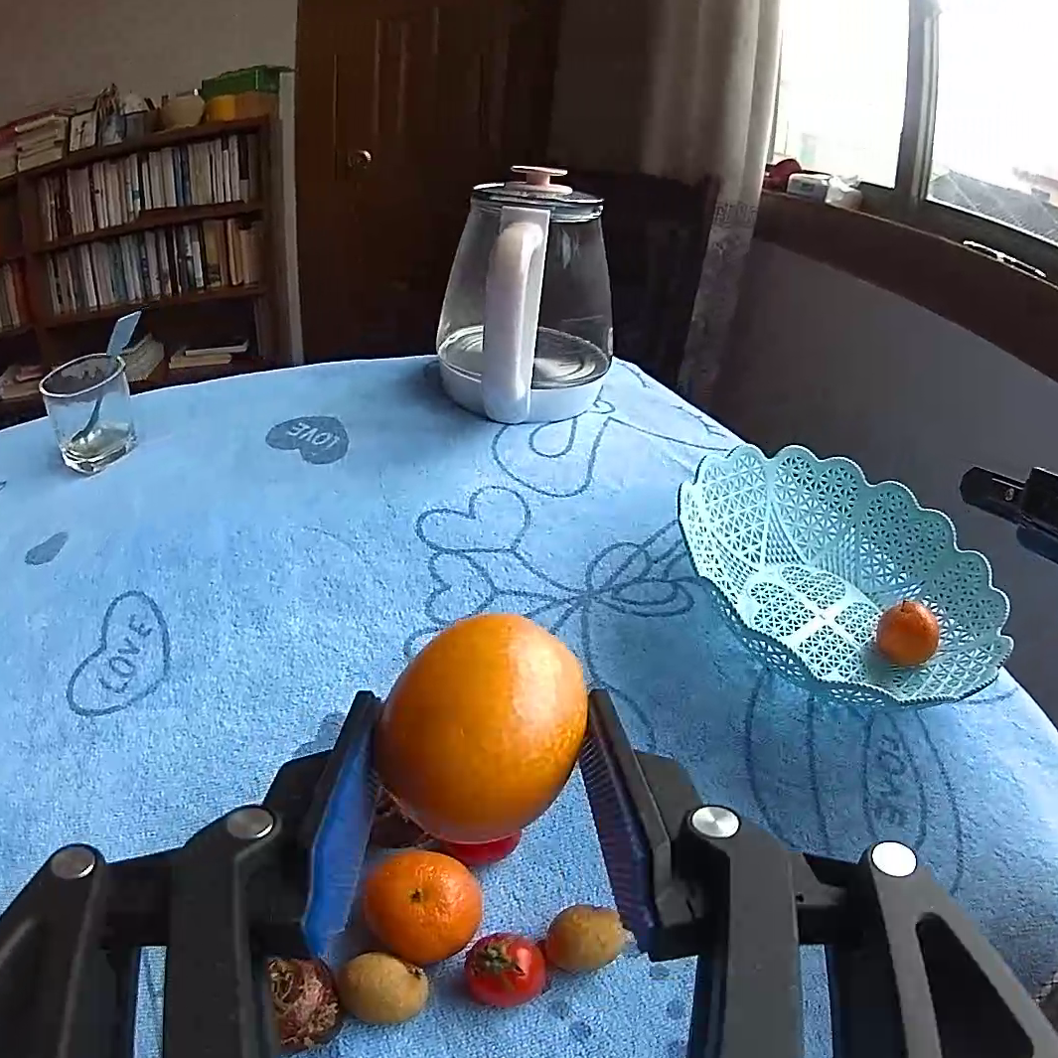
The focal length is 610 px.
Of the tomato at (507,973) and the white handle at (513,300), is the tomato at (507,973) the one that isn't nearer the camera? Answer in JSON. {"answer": "no"}
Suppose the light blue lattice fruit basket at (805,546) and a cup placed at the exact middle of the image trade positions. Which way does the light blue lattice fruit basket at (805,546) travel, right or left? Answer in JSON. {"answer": "left"}
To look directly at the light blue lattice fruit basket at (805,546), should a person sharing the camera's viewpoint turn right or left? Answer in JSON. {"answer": "right"}
